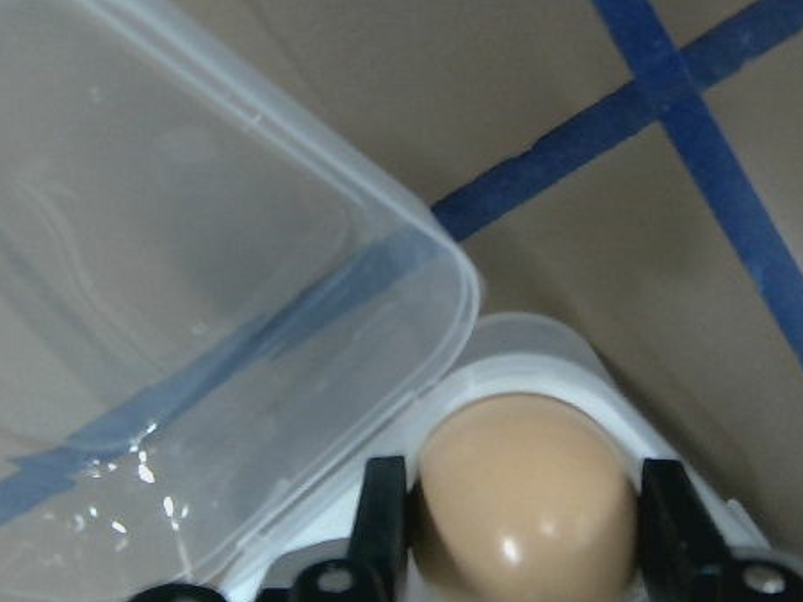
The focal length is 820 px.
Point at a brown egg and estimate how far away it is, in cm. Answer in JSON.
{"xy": [527, 497], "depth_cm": 12.9}
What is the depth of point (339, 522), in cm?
15.6
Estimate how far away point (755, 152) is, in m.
0.17
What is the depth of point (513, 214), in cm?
17.5
